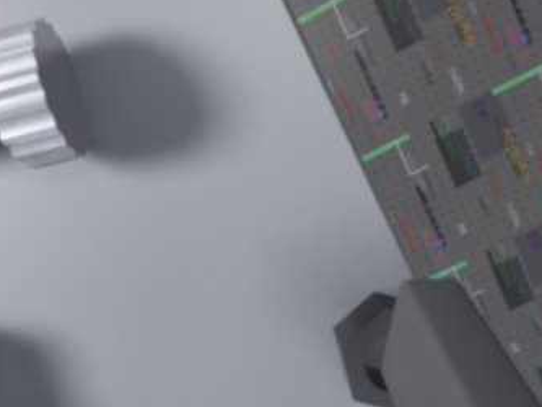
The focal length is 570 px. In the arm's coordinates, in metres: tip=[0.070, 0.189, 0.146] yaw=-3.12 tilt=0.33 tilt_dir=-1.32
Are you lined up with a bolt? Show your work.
Bolt: at (15, 95)
Where the gripper would land: (163, 226)
Gap right in the image ~ -0.031 m
Gap up in the image ~ 0.041 m
Image right, in the arm's axes = (cos(yaw), sin(yaw)) = (cos(-3.12), sin(-3.12)) = (-1.000, -0.022)
Image up, in the arm's axes = (-sin(yaw), cos(yaw)) = (0.022, -1.000)
Move = gap right * image right + gap up * image up = -0.031 * (-1.000, -0.022) + 0.041 * (0.022, -1.000) = (0.032, -0.040) m
New position = tip + move = (0.070, 0.189) + (0.032, -0.040) = (0.102, 0.149) m
Length of the move = sqrt(0.032**2 + (-0.040)**2) = 0.051 m
Lined up (within 0.02 m)? 0.051 >= 0.02, so no
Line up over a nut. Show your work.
Nut: at (355, 345)
Where the gripper would land: (163, 226)
Gap right in the image ~ 0.060 m
Gap up in the image ~ -0.034 m
Image right, in the arm's axes = (cos(yaw), sin(yaw)) = (cos(-3.12), sin(-3.12)) = (-1.000, -0.022)
Image up, in the arm's axes = (-sin(yaw), cos(yaw)) = (0.022, -1.000)
Move = gap right * image right + gap up * image up = 0.060 * (-1.000, -0.022) + (-0.034) * (0.022, -1.000) = (-0.061, 0.033) m
New position = tip + move = (0.070, 0.189) + (-0.061, 0.033) = (0.009, 0.222) m
Length of the move = sqrt((-0.061)**2 + 0.033**2) = 0.069 m
Already lined up (within 0.02 m)? 0.069 >= 0.02, so no
